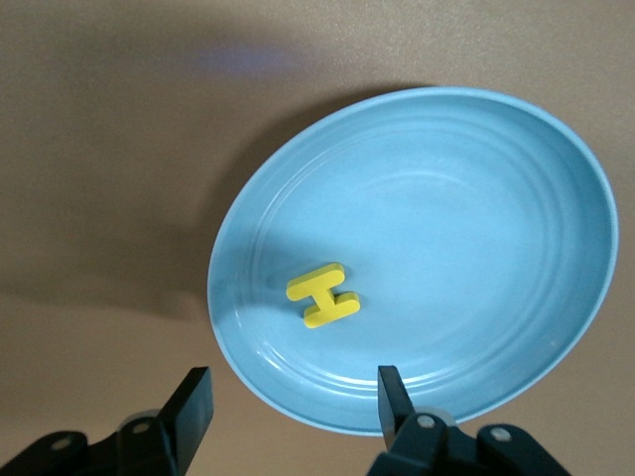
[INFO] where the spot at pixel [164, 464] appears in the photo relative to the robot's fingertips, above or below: Below.
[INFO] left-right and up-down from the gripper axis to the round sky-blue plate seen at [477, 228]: 9 cm right and 6 cm up.
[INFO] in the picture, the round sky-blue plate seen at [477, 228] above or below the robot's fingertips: Above.
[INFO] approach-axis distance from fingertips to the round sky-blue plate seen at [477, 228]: 4 cm.
